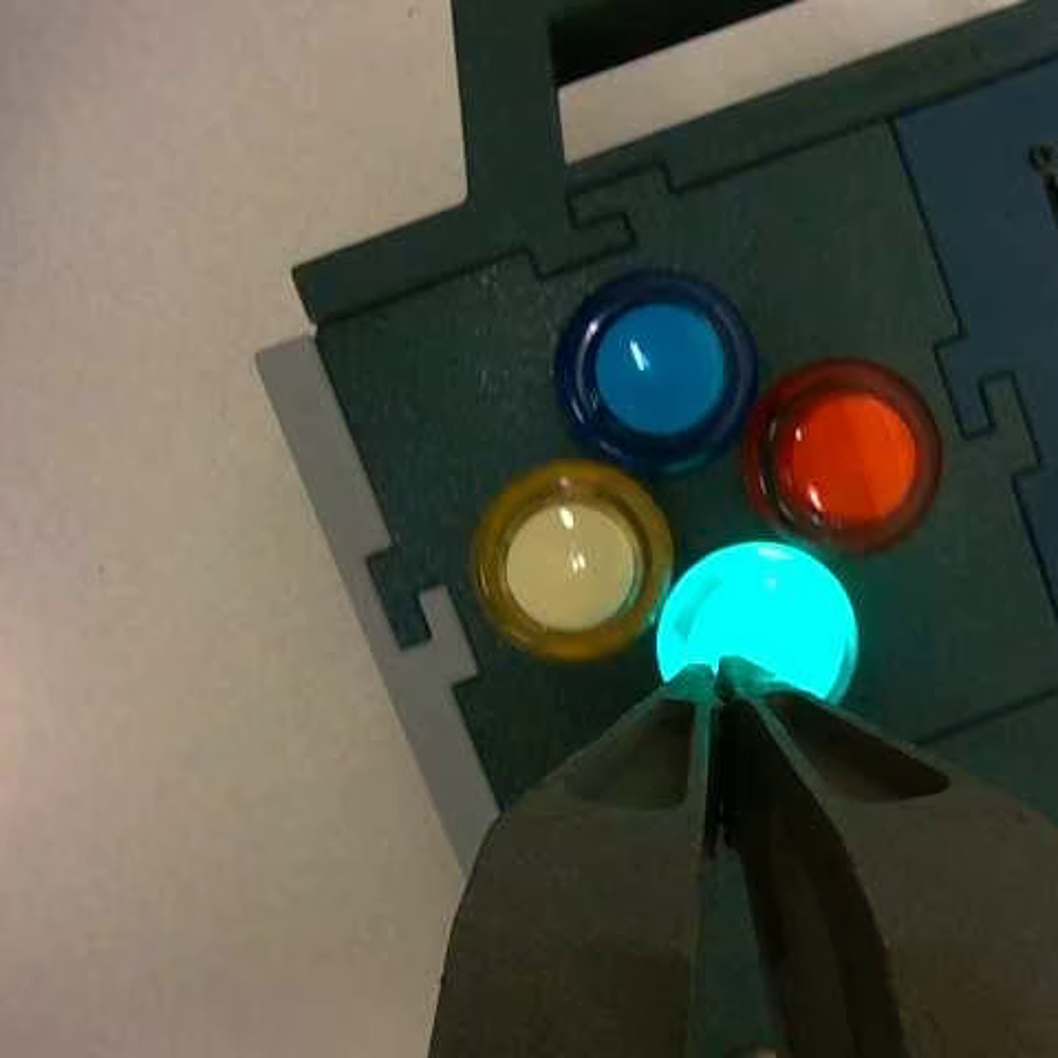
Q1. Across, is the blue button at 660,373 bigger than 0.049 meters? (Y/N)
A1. N

